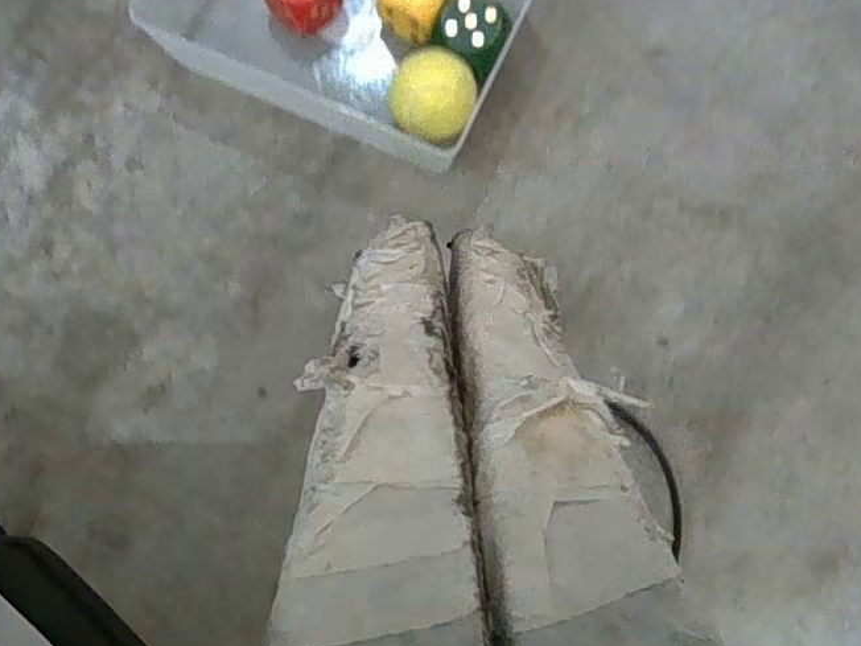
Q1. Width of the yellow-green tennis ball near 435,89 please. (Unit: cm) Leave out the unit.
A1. 6.3

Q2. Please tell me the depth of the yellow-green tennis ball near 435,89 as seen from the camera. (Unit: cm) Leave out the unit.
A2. 62.0

